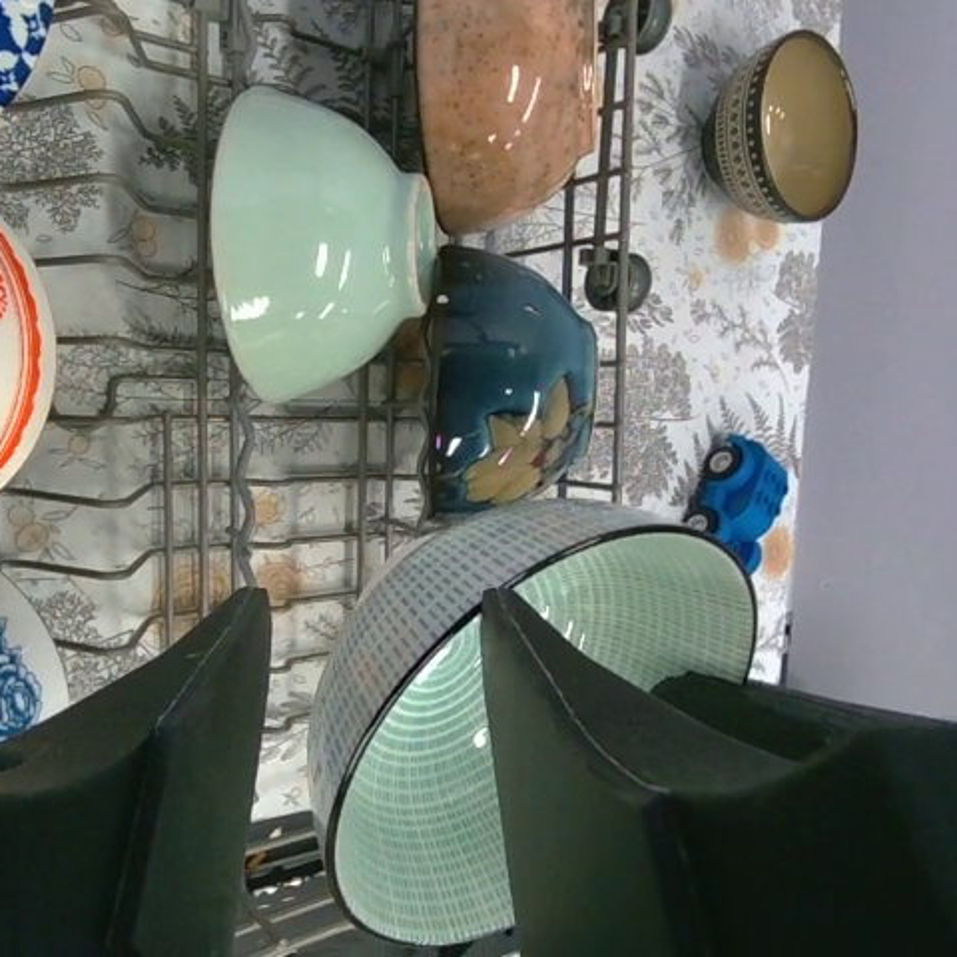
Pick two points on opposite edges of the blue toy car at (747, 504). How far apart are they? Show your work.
Physical size ≈ 5.5 cm
Edges: (698, 486), (776, 515)
Size in the image = sqrt((776 - 698)^2 + (515 - 486)^2) = 83 px
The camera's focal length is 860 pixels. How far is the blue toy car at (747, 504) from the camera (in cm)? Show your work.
Distance from the camera = focal length * physical size / size in the image = 860 * 5.5 / 83 = 57.0 cm
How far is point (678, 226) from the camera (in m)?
0.56
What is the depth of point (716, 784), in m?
0.07
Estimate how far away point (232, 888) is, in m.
0.10
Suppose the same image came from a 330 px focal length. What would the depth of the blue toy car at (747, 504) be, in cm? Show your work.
Distance from the camera = focal length * physical size / size in the image = 330 * 5.5 / 83 = 21.9 cm
